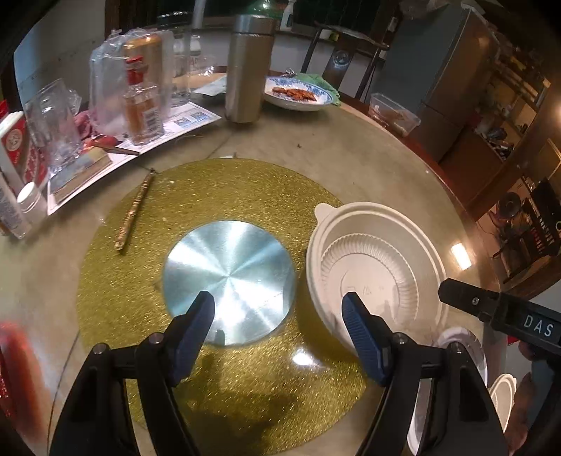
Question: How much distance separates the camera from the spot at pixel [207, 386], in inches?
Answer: The spot at pixel [207, 386] appears at a camera distance of 5.3 inches.

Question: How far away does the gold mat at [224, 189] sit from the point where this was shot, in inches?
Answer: Seen from the camera, the gold mat at [224, 189] lies at a depth of 9.4 inches.

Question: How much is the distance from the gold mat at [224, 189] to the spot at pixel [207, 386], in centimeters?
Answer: The estimated distance from the spot at pixel [207, 386] to the gold mat at [224, 189] is 20.2 centimeters.

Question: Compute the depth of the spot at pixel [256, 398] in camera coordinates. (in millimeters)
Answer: The z-distance from the camera to the spot at pixel [256, 398] is 138 millimeters.

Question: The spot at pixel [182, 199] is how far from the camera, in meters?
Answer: From where the picture was taken, the spot at pixel [182, 199] is about 0.222 meters away.

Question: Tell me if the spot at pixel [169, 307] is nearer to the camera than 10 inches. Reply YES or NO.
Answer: YES

